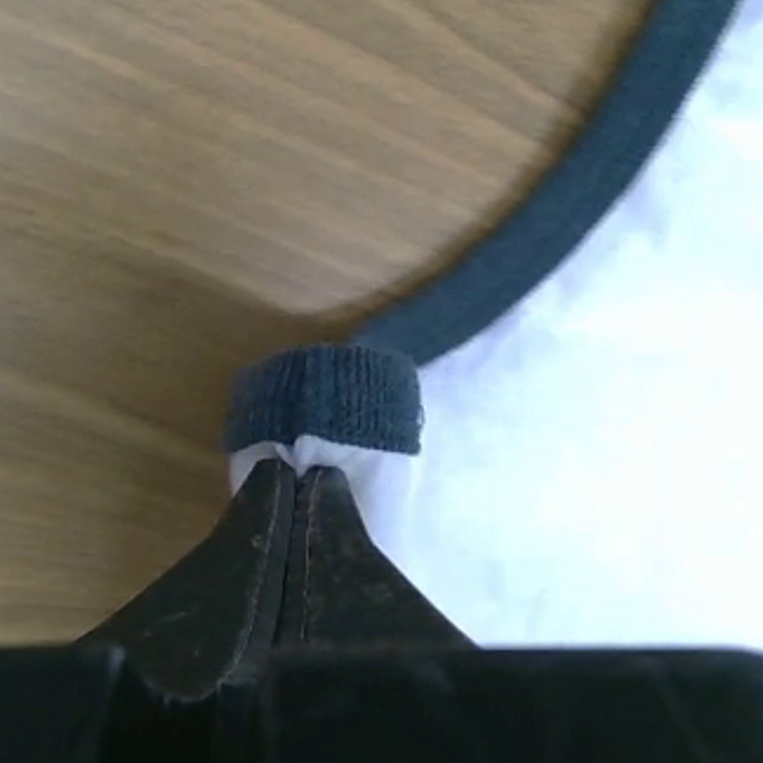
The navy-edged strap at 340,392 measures 0.6 inches across.
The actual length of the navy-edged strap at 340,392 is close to 1.3 inches.
